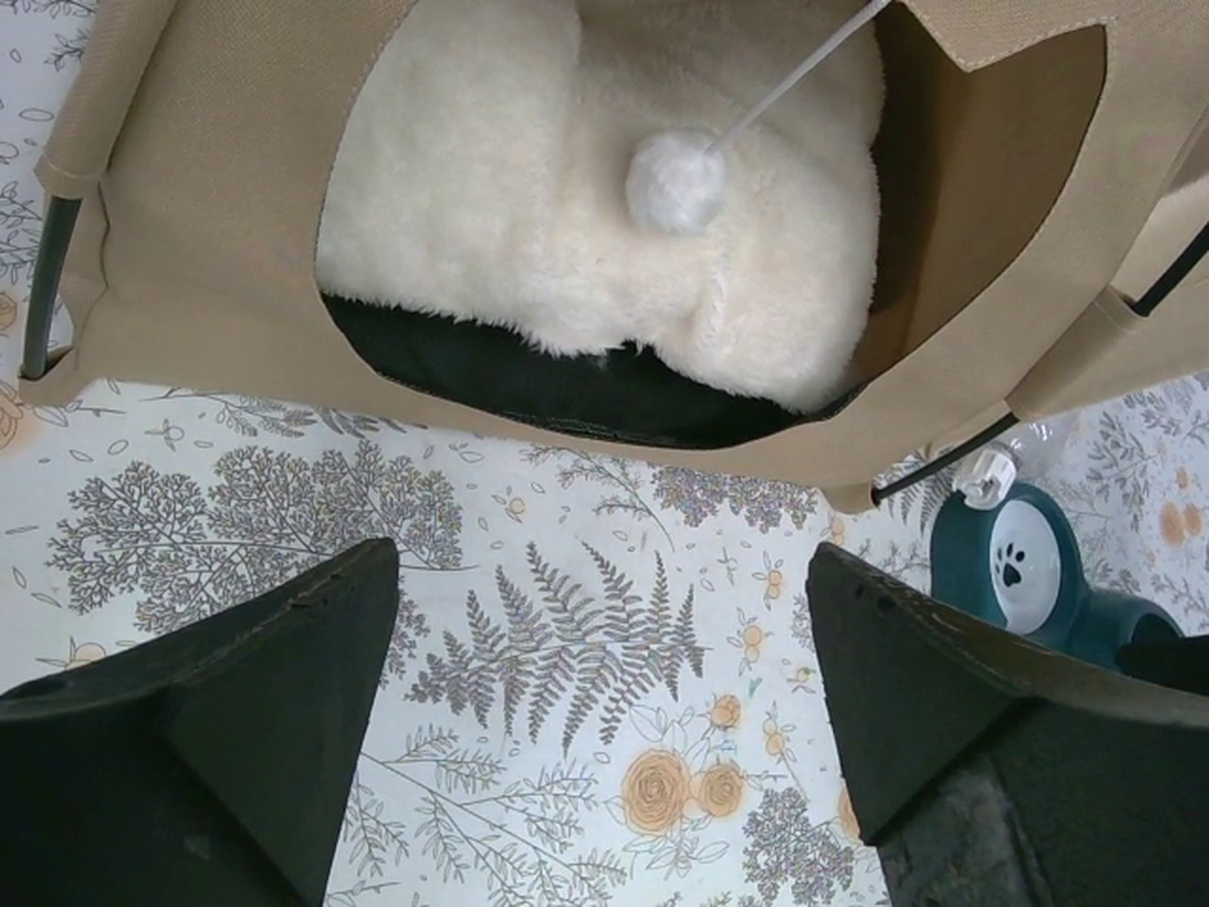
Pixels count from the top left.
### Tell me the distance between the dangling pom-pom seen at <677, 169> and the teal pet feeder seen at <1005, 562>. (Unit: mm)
385 millimetres

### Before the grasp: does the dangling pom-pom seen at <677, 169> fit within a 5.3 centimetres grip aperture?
yes

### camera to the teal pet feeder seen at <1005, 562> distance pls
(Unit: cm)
49.7 centimetres

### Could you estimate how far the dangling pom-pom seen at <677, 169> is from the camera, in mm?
257 millimetres

